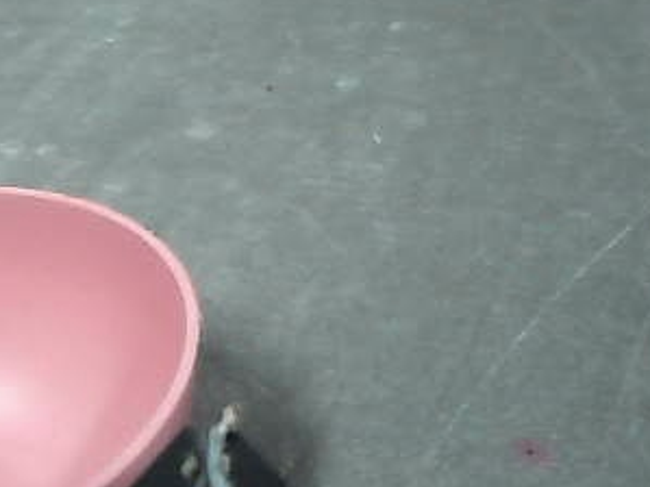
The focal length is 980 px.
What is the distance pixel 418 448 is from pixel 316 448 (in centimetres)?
3.0

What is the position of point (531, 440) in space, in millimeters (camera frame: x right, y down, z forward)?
(61, 59, 302)

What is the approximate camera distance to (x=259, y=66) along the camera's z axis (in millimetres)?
542

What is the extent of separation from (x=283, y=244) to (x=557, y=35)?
0.258 m

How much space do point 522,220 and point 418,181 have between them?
5.0 cm

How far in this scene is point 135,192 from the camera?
1.397 feet

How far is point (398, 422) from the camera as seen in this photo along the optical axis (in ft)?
1.008

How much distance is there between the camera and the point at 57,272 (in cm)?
28.5

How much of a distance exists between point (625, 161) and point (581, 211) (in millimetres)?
49

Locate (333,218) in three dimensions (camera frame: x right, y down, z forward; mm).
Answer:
(3, -10, 407)

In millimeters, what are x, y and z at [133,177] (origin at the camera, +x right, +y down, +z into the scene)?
(-86, -30, 437)

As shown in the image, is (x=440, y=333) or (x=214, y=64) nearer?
(x=440, y=333)

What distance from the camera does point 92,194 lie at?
1.392ft

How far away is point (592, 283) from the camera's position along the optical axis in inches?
14.52

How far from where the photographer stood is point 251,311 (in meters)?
0.354

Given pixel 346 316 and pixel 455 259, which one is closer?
pixel 346 316

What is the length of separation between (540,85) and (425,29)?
95 millimetres

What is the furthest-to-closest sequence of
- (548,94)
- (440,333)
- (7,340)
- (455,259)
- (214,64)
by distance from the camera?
(214,64)
(548,94)
(455,259)
(440,333)
(7,340)

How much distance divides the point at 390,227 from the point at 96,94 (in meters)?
0.200

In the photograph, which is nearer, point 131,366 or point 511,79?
point 131,366

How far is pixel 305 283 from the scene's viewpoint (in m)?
0.368

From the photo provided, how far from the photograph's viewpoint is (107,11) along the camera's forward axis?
61.7 centimetres

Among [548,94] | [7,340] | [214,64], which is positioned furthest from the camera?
[214,64]
